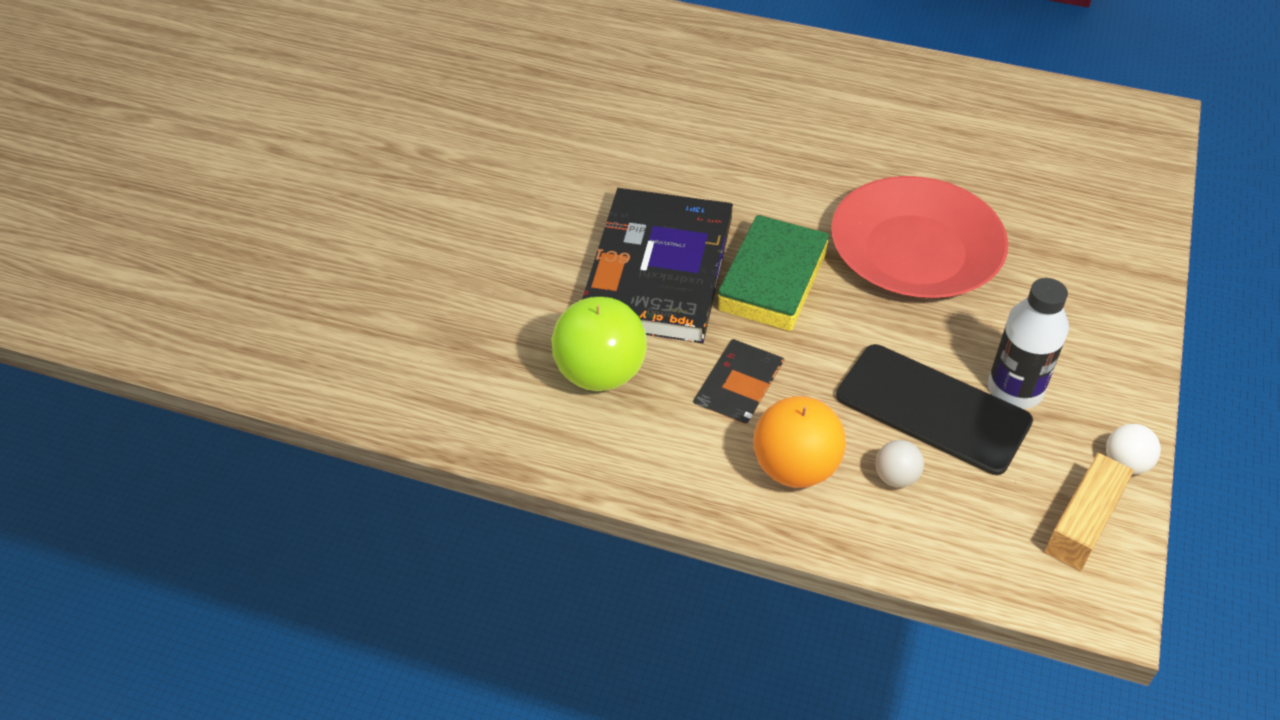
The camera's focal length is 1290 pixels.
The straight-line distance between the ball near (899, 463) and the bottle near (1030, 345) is 0.15 meters.
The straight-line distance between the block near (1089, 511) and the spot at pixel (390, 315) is 0.64 meters.
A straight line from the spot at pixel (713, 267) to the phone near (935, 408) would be 0.25 meters long.
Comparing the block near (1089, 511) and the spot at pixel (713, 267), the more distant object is the spot at pixel (713, 267).
